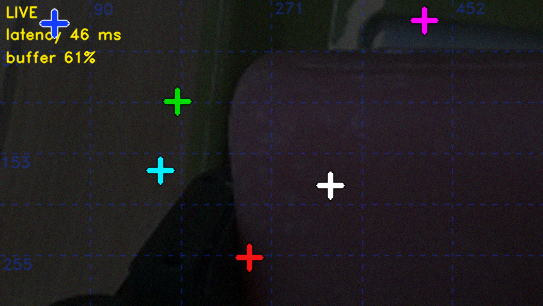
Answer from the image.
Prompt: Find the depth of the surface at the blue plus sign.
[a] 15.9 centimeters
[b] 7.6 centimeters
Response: [a] 15.9 centimeters

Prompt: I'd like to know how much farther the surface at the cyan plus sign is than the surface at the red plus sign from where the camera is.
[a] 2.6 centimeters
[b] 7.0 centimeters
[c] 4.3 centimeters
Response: [b] 7.0 centimeters

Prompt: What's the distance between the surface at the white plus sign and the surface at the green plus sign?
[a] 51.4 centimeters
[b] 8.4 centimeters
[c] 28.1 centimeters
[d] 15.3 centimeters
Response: [b] 8.4 centimeters

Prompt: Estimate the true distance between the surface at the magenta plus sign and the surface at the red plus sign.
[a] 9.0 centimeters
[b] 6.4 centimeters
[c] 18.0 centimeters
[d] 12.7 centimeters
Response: [b] 6.4 centimeters

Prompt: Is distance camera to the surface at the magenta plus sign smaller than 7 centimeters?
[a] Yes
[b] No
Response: [b] No

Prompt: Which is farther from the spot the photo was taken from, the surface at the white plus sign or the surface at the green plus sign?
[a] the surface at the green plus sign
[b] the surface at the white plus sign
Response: [a] the surface at the green plus sign

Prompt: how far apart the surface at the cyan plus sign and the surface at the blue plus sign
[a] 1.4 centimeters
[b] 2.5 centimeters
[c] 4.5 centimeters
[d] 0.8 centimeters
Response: [c] 4.5 centimeters

